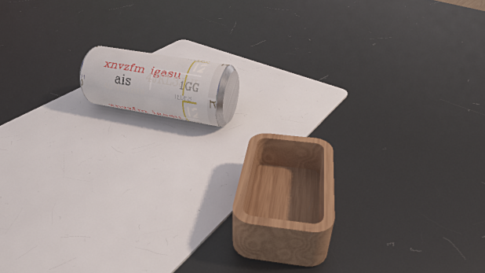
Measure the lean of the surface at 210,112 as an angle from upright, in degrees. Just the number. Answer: 2
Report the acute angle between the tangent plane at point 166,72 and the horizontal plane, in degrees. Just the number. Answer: 33
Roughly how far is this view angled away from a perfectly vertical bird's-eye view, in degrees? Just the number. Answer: 54
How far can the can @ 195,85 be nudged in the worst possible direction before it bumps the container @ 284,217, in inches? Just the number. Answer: 1.8
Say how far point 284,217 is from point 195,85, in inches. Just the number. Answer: 5.1
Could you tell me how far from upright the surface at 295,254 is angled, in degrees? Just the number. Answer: 0
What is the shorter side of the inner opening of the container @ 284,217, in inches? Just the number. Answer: 1.8
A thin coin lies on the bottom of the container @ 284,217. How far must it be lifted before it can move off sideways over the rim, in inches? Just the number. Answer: 1.0
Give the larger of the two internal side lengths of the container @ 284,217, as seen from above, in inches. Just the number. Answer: 3.0
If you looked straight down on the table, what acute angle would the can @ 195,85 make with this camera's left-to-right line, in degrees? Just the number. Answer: 17
